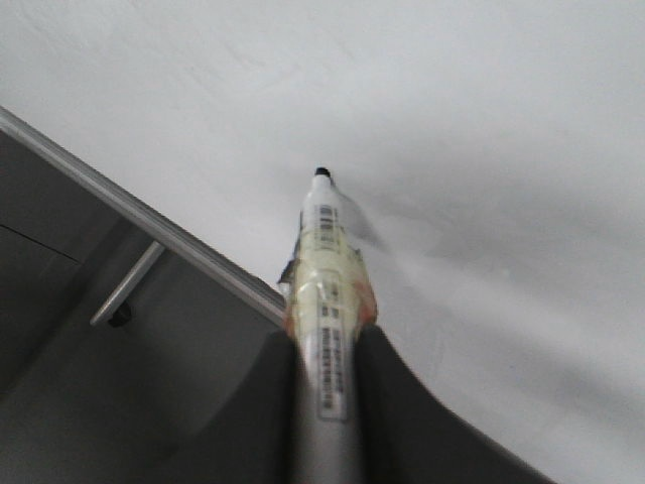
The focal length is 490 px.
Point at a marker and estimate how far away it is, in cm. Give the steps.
Location: (326, 287)
Opposite edges: (285, 328), (364, 324)
Apparent size = √((364 − 285)² + (328 − 324)²) = 79 px
Physical size ≈ 1.9 cm
Distance from the camera = focal length × physical size ÷ apparent size = 490 × 1.9 ÷ 79 = 11.8 cm
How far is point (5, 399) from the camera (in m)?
1.172
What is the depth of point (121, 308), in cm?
120.4
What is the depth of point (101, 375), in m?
1.160
